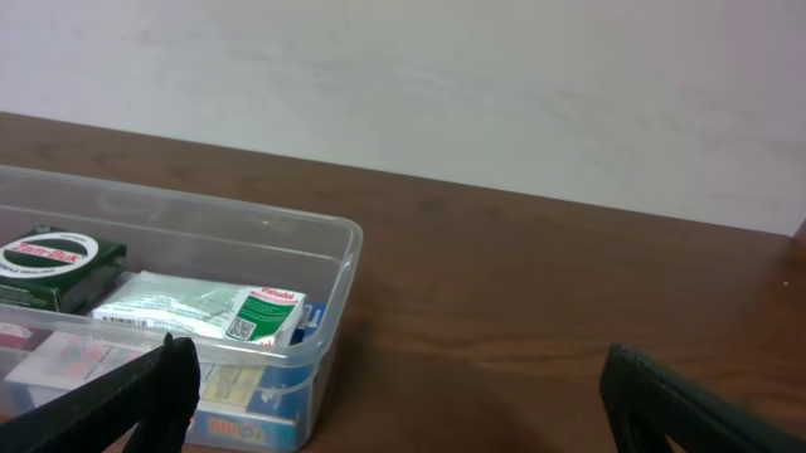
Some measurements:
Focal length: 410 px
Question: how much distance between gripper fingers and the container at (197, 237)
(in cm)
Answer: 25.4

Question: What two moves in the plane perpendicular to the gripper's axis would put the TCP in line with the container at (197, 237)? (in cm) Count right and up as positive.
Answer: -15.0, -6.1

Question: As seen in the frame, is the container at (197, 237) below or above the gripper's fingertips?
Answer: above

